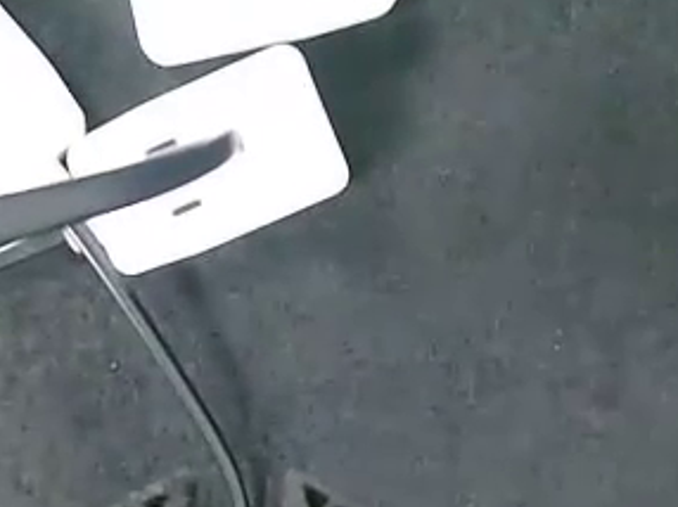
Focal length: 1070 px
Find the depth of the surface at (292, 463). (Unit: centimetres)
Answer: The depth is 23 centimetres.
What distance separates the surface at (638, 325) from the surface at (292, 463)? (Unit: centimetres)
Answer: Roughly 8 centimetres in a straight line.
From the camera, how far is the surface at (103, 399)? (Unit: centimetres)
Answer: Looks like 23 centimetres.
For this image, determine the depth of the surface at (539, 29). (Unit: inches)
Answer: That's 9 inches.
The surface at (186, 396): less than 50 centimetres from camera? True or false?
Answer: true
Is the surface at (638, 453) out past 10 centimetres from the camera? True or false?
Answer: true
